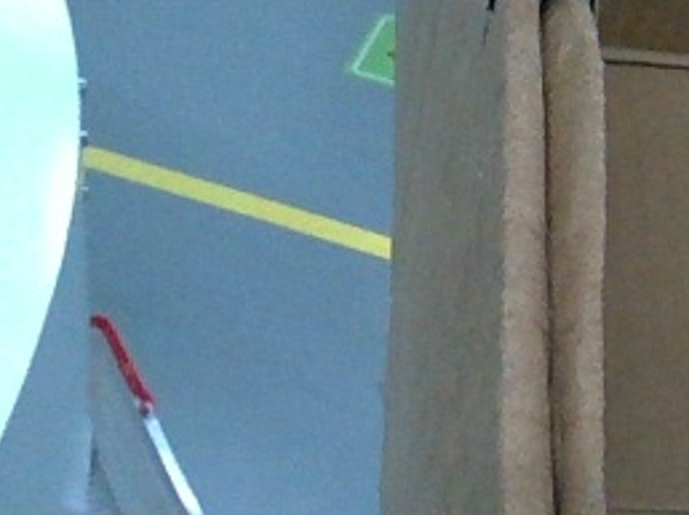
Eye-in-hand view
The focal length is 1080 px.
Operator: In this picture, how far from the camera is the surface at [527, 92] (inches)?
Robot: Close to 3.6 inches.
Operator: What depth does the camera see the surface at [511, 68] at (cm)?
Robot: 9.3 centimetres or so.
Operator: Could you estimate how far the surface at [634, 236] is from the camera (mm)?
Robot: 312 millimetres from the camera.
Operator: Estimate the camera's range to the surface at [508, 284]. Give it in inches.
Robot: That's 3.2 inches.
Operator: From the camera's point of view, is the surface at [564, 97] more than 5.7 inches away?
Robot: Nope.
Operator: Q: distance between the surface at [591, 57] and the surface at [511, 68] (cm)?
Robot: I get 0.7 centimetres.
